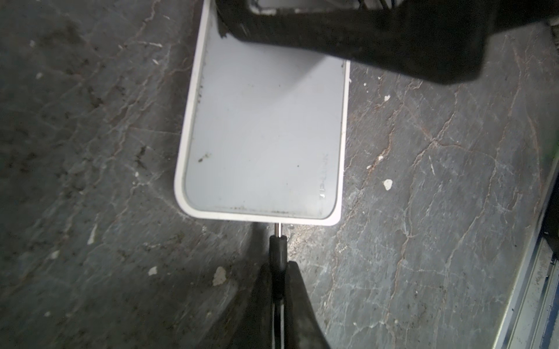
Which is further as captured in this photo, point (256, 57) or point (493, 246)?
point (493, 246)

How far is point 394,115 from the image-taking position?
0.449 feet

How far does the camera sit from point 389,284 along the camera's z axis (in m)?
0.123

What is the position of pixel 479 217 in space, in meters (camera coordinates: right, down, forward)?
(0.165, 0.040, 0.160)

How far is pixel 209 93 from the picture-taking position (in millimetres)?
78

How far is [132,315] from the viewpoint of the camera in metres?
0.079

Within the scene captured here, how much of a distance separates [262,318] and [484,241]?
7.83 inches

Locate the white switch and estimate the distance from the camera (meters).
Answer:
(263, 135), 0.086 meters

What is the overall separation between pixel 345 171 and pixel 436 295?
109mm

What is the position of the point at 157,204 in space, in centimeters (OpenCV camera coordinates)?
(-5.3, 1.6, 8.4)

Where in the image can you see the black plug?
(278, 248)

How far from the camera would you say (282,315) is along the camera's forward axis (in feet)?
0.267

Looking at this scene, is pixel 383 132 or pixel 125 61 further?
pixel 383 132

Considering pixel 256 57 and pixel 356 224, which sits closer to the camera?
pixel 256 57

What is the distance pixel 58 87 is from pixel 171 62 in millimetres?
43

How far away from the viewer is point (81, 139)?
0.255 feet

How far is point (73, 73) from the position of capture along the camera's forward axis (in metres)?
0.078

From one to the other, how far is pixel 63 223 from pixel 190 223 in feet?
0.145

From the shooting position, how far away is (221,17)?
0.261 feet
